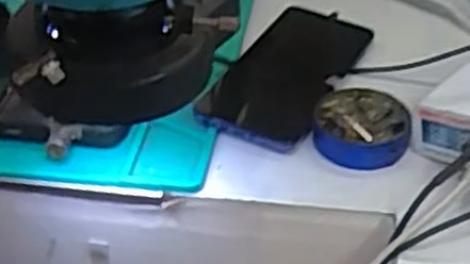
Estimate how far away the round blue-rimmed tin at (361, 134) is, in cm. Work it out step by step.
Edges: (312, 129), (411, 129)
True span ≈ 6.4 cm
Apparent span = 411 − 312 = 99 px
Focal length ≈ 800 px
Distance from the camera = focal length × true span ÷ apparent span = 800 × 6.4 ÷ 99 = 51.7 cm
